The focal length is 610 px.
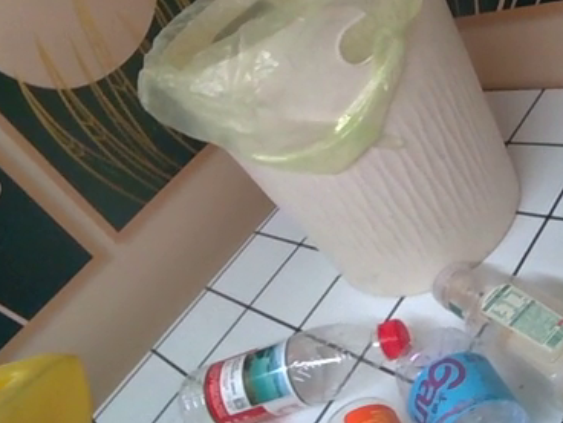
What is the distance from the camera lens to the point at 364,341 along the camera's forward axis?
583 mm

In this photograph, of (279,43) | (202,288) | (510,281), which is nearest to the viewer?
(279,43)

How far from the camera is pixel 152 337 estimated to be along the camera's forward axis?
0.809 meters

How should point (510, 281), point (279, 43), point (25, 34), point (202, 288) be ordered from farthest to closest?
point (202, 288) → point (25, 34) → point (510, 281) → point (279, 43)

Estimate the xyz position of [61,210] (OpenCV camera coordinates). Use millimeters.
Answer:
(-272, -2, 788)

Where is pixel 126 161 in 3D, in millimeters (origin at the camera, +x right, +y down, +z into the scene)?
(-205, -67, 827)

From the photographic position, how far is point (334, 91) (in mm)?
429

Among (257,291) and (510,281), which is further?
(257,291)

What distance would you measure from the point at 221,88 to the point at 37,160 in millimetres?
423

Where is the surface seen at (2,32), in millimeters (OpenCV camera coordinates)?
(-325, -209, 726)

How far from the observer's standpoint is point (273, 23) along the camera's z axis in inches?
15.97

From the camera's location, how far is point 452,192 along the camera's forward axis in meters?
0.512

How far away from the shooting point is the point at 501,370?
47.9 centimetres

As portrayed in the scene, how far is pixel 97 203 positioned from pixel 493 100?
0.529 meters

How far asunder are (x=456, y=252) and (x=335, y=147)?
17.5cm

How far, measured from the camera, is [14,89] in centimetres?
74.1

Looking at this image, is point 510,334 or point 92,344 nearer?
point 510,334

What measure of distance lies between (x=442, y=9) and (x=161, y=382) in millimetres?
516

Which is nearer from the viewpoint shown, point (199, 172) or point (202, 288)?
point (202, 288)

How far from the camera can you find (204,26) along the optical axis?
613mm

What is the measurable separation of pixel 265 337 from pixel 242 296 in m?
0.093

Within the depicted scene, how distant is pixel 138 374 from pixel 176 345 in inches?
2.22

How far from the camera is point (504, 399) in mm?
395
